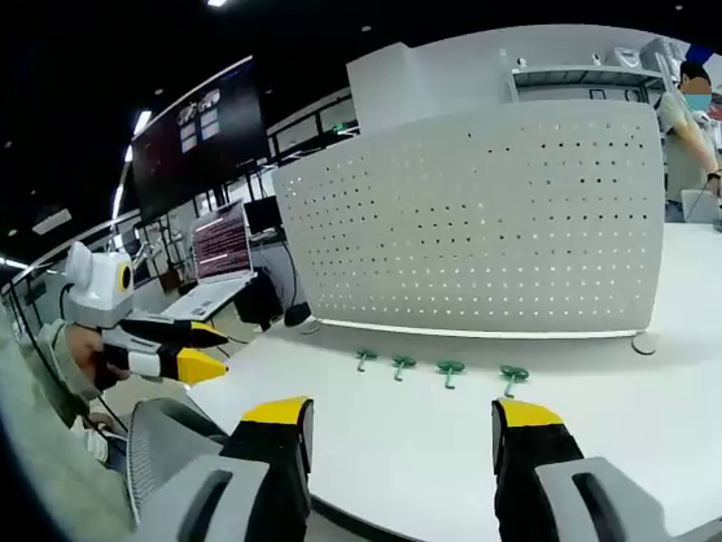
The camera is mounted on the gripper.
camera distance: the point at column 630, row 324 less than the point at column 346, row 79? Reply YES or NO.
YES

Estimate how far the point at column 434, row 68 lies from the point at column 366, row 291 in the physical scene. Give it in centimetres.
287.0 centimeters

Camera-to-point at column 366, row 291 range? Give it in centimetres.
53.7 centimeters

